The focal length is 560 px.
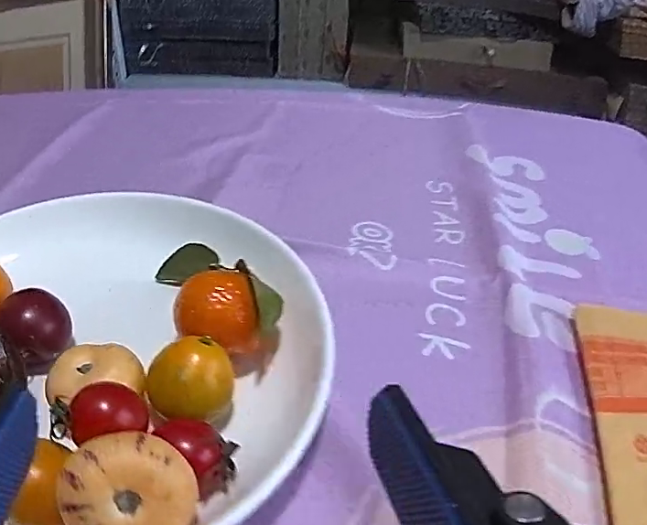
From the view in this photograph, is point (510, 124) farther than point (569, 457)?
Yes

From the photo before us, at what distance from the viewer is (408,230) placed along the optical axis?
38.1cm

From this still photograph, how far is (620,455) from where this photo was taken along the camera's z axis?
0.752 ft

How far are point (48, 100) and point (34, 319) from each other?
0.460 metres

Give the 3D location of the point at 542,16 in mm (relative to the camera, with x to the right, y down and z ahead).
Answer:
(503, -521, 1085)

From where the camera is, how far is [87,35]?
1.133 meters

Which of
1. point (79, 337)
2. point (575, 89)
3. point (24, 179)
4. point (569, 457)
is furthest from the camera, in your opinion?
point (575, 89)

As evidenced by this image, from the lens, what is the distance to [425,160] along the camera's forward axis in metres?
0.467

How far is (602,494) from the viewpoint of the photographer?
0.218 metres

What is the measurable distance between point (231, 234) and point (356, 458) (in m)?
0.144

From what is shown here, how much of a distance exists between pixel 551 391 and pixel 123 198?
0.890 ft

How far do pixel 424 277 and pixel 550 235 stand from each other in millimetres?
117

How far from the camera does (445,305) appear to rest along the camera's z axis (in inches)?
12.60

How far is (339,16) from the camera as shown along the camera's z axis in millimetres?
1200

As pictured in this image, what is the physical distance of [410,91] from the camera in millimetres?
1214

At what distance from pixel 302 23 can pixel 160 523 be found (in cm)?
122.7

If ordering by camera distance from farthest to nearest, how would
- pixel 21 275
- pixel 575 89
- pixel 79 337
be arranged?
pixel 575 89, pixel 21 275, pixel 79 337

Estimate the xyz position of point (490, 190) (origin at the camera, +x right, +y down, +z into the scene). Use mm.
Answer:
(128, -53, 413)

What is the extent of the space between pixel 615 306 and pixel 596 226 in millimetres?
95

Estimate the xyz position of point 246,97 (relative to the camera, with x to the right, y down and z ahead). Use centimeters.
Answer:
(-7.8, -17.5, 57.5)

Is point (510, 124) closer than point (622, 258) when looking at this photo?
No

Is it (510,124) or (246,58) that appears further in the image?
(246,58)

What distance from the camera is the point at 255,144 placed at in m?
0.481
